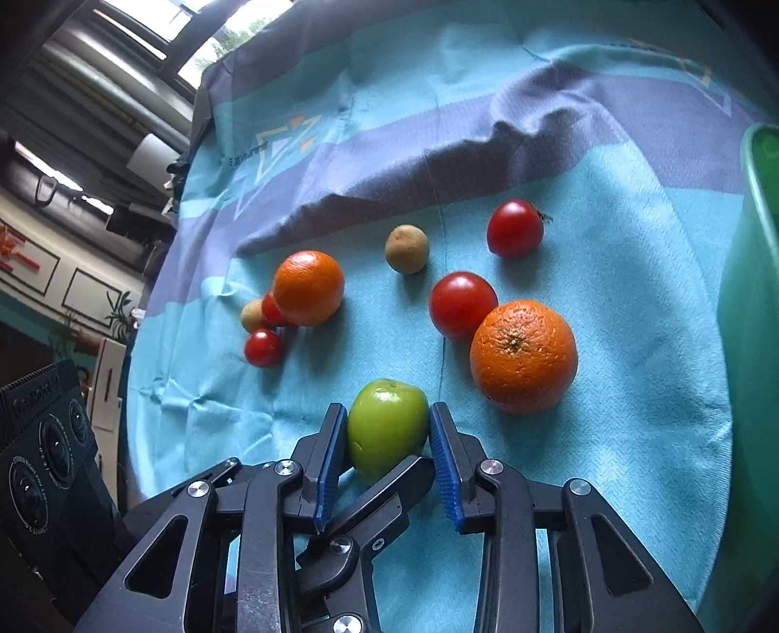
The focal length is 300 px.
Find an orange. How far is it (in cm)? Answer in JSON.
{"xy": [308, 288], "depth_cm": 15.9}
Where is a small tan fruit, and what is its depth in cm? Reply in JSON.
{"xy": [253, 315], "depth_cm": 20.1}
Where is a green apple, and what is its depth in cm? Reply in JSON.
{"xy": [388, 427], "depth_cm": 10.6}
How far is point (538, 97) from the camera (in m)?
0.148
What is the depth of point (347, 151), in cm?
25.9
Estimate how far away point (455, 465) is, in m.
0.079
